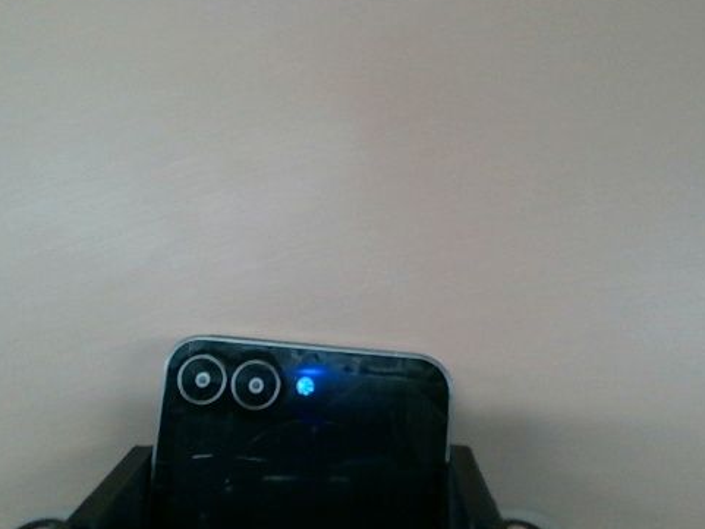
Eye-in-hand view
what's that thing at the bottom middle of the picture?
a black phone
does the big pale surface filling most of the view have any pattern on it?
no, it's plain with just some soft patches of light and shadow.
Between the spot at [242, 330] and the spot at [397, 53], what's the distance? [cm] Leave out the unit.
10.0
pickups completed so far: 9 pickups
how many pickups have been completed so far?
9 pickups
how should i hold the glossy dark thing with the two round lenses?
gently, by its edges
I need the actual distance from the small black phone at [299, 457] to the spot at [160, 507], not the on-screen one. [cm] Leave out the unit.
3.7
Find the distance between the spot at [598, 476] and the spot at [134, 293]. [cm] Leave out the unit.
14.7
